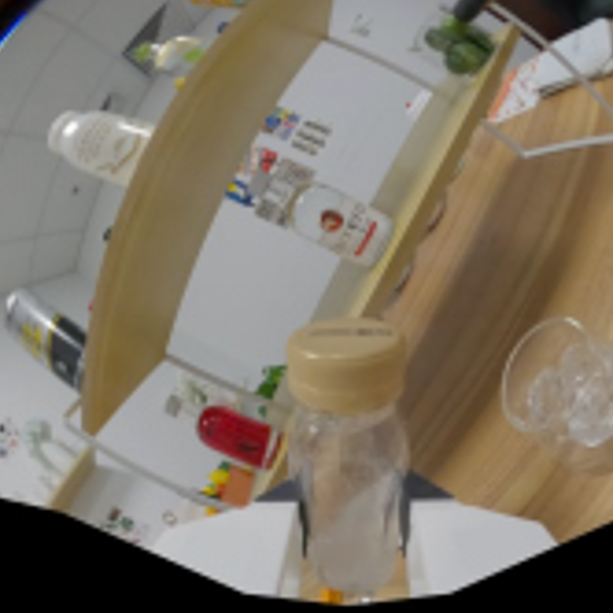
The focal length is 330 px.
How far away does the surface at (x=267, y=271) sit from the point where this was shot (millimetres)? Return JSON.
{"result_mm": 2053}
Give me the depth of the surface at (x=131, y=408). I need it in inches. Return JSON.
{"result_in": 49.4}
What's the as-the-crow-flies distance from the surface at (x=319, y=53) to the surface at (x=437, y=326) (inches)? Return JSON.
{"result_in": 86.0}
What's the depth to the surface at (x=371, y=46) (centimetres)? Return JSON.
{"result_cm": 165.9}
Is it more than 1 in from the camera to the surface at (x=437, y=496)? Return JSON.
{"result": true}
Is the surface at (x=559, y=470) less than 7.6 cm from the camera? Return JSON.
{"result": false}
